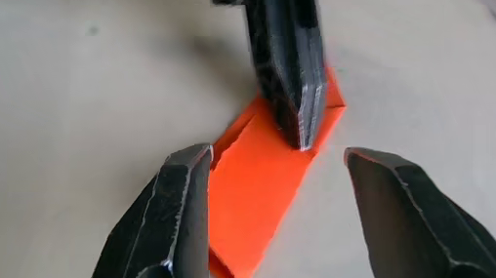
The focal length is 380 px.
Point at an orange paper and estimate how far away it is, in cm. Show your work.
Pixel: (258, 172)
Endpoints: (215, 144), (297, 188)
Apparent size = sqrt((297 - 215)**2 + (188 - 144)**2) = 93 px
True size ~ 3.9 cm
Depth = focal length * true size / apparent size = 380 * 3.9 / 93 = 15.9 cm
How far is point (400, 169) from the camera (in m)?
0.078
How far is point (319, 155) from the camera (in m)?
0.177
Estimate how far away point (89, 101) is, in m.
0.146
